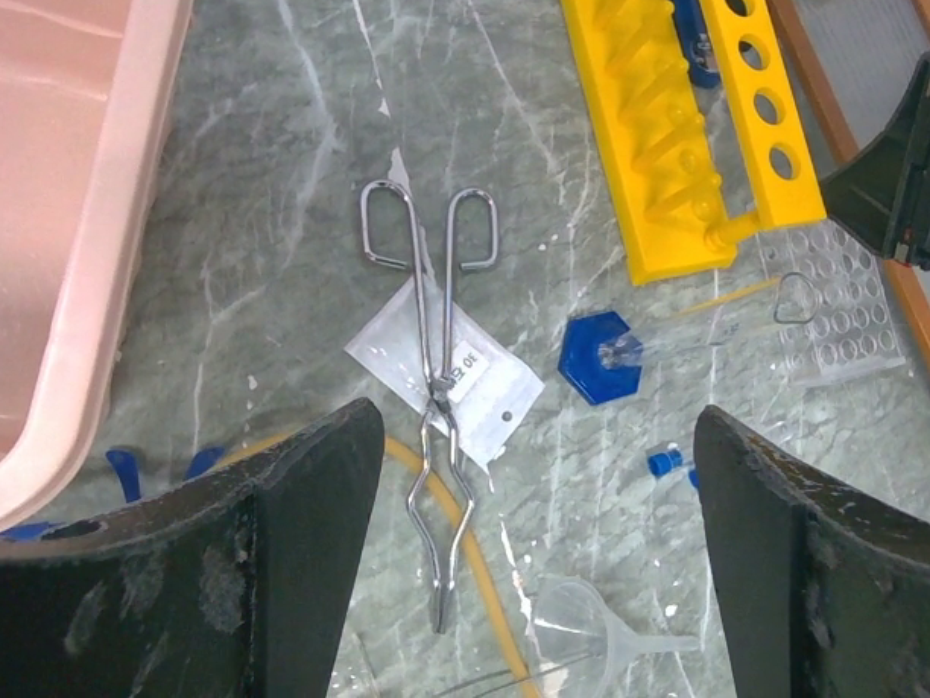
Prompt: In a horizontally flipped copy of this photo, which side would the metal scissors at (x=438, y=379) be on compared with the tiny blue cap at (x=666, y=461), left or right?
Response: Right

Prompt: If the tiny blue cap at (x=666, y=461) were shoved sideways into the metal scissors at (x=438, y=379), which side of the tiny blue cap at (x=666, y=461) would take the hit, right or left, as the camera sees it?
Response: Left

